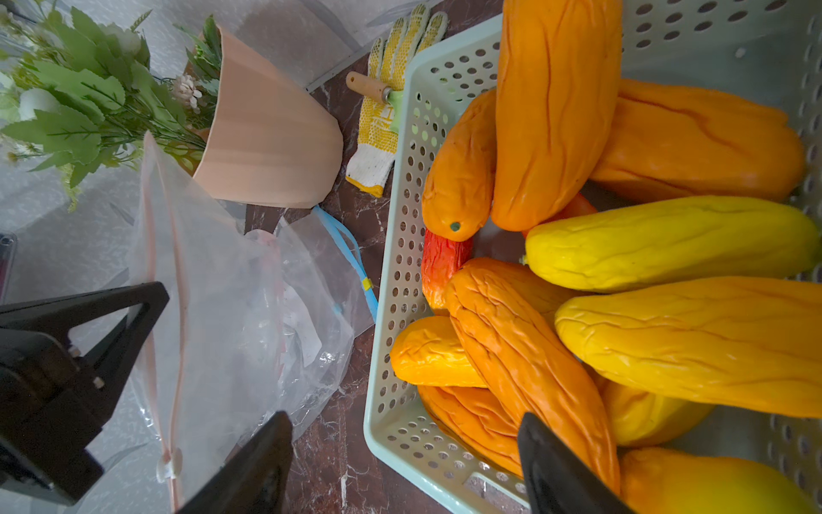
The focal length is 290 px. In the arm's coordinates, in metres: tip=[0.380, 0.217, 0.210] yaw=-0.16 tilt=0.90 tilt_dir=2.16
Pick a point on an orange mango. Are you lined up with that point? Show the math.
Orange mango: pixel (524, 356)
Going straight down, the gripper lands at: (516, 370)
Offset right in the image ~ 0.005 m
Offset up in the image ~ 0.008 m
Image right, in the arm's axes = (cos(yaw), sin(yaw)) = (cos(-0.16), sin(-0.16)) = (0.987, -0.159)
Image up, in the arm's axes = (-sin(yaw), cos(yaw)) = (0.159, 0.987)
Move = offset right * image right + offset up * image up = 0.005 * (0.987, -0.159) + 0.008 * (0.159, 0.987) = (0.006, 0.007) m
Goal = tip + move = (0.380, 0.217) + (0.006, 0.007) = (0.386, 0.224) m
Length of the move = sqrt(0.006**2 + 0.007**2) = 0.009 m
Lined up (within 0.02 m)? 0.009 < 0.02, so yes
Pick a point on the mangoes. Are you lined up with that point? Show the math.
Mangoes: pixel (667, 240)
Going straight down, the gripper lands at: (516, 370)
Offset right in the image ~ 0.074 m
Offset up in the image ~ 0.068 m
Image right, in the arm's axes = (cos(yaw), sin(yaw)) = (cos(-0.16), sin(-0.16)) = (0.987, -0.159)
Image up, in the arm's axes = (-sin(yaw), cos(yaw)) = (0.159, 0.987)
Move = offset right * image right + offset up * image up = 0.074 * (0.987, -0.159) + 0.068 * (0.159, 0.987) = (0.084, 0.055) m
Goal = tip + move = (0.380, 0.217) + (0.084, 0.055) = (0.464, 0.272) m
Length of the move = sqrt(0.084**2 + 0.055**2) = 0.100 m
Lined up (within 0.02 m)? 0.100 >= 0.02, so no
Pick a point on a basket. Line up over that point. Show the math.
Basket: pixel (391, 289)
Going straight down, the gripper lands at: (516, 370)
Offset right in the image ~ -0.119 m
Offset up in the image ~ 0.050 m
Image right, in the arm's axes = (cos(yaw), sin(yaw)) = (cos(-0.16), sin(-0.16)) = (0.987, -0.159)
Image up, in the arm's axes = (-sin(yaw), cos(yaw)) = (0.159, 0.987)
Move = offset right * image right + offset up * image up = -0.119 * (0.987, -0.159) + 0.050 * (0.159, 0.987) = (-0.110, 0.068) m
Goal = tip + move = (0.380, 0.217) + (-0.110, 0.068) = (0.270, 0.285) m
Length of the move = sqrt((-0.110)**2 + 0.068**2) = 0.129 m
Lined up before moving (within 0.02 m)? 0.129 >= 0.02, so no
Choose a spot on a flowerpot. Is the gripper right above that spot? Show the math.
Flowerpot: pixel (266, 146)
Going straight down, the gripper lands at: (516, 370)
Offset right in the image ~ -0.275 m
Offset up in the image ~ 0.213 m
Image right, in the arm's axes = (cos(yaw), sin(yaw)) = (cos(-0.16), sin(-0.16)) = (0.987, -0.159)
Image up, in the arm's axes = (-sin(yaw), cos(yaw)) = (0.159, 0.987)
Move = offset right * image right + offset up * image up = -0.275 * (0.987, -0.159) + 0.213 * (0.159, 0.987) = (-0.238, 0.254) m
Goal = tip + move = (0.380, 0.217) + (-0.238, 0.254) = (0.142, 0.471) m
Length of the move = sqrt((-0.238)**2 + 0.254**2) = 0.348 m
Lined up (within 0.02 m)? 0.348 >= 0.02, so no
